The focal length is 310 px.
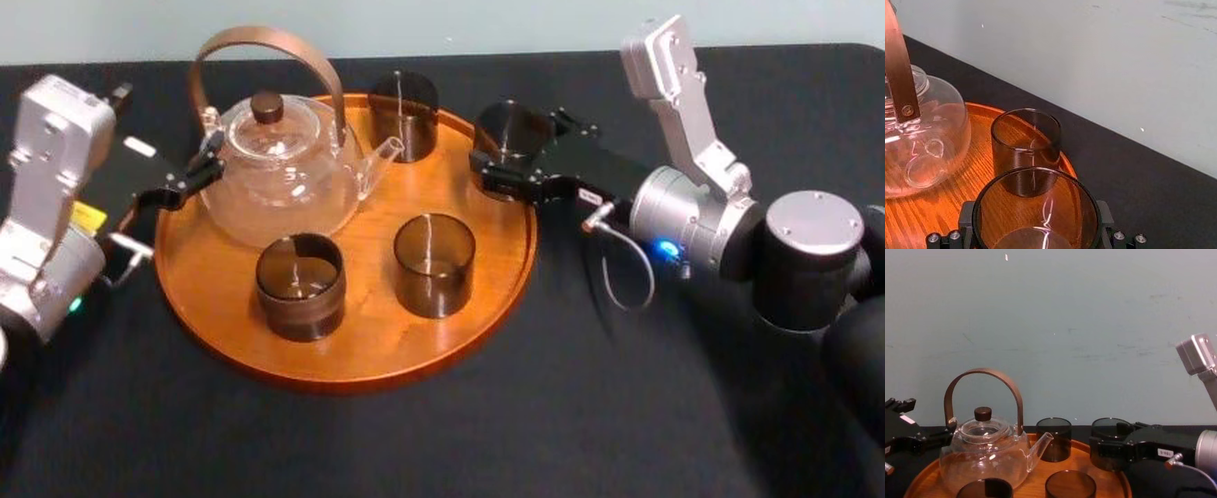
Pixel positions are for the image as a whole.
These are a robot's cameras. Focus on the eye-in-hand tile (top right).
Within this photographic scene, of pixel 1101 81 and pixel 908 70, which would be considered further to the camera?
pixel 1101 81

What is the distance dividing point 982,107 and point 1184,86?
0.237 m

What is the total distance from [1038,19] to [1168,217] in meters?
0.293

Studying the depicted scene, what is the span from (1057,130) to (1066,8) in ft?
0.585

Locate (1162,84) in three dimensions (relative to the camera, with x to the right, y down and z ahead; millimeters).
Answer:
(121, -44, 344)

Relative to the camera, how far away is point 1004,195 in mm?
185

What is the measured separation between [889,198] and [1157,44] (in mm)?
312

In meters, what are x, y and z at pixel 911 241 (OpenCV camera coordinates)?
(-0.118, 0.099, 0.247)

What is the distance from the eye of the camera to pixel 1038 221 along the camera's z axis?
0.200 metres

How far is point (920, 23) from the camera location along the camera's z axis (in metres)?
0.626

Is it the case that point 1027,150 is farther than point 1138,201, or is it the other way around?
point 1138,201

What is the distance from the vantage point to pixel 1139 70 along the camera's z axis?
0.354 m

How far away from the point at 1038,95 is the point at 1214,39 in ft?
0.839

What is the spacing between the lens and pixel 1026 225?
0.653ft

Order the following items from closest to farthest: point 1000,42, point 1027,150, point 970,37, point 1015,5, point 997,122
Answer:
point 1027,150 → point 997,122 → point 1015,5 → point 1000,42 → point 970,37

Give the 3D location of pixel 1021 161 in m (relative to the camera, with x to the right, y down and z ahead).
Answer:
(-0.026, 0.033, 0.271)

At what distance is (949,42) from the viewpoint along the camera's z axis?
23.10 inches

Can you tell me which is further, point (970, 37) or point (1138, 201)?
point (970, 37)

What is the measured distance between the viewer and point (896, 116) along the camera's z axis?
0.237 metres

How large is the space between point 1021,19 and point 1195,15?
0.234 meters

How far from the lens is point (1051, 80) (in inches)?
17.65

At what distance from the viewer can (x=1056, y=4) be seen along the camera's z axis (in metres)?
0.391

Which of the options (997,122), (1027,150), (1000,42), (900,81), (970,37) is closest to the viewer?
(900,81)
